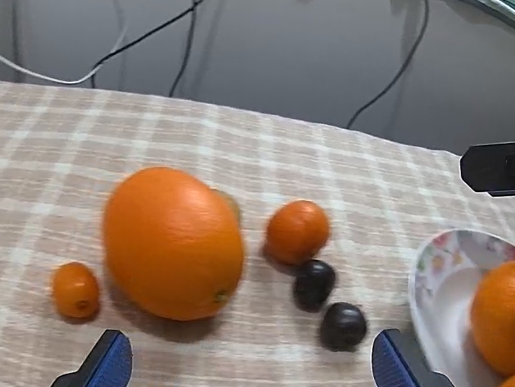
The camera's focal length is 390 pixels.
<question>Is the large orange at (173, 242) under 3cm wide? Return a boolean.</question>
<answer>false</answer>
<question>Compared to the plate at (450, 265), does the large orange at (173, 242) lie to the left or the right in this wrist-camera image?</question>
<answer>left</answer>
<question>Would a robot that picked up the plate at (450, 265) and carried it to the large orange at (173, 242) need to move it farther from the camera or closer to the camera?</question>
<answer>closer</answer>
